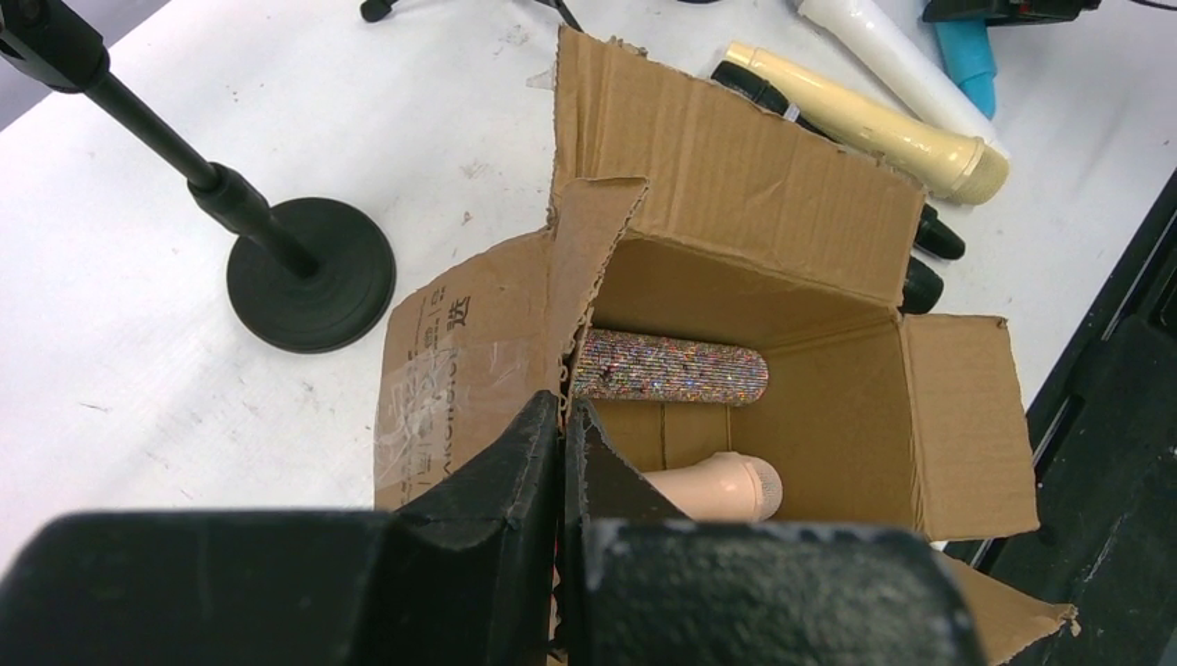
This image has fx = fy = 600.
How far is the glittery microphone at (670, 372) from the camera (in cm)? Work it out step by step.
Physical size ~ 3.6 cm
Opposite edges: (667, 401), (674, 341)
Size in the image = sqrt((674 - 667)**2 + (401 - 341)**2) = 60 px
Depth = focal length * physical size / size in the image = 600 * 3.6 / 60 = 36.0 cm
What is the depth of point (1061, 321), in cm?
47.6
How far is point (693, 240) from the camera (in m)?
0.24
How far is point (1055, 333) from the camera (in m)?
0.47
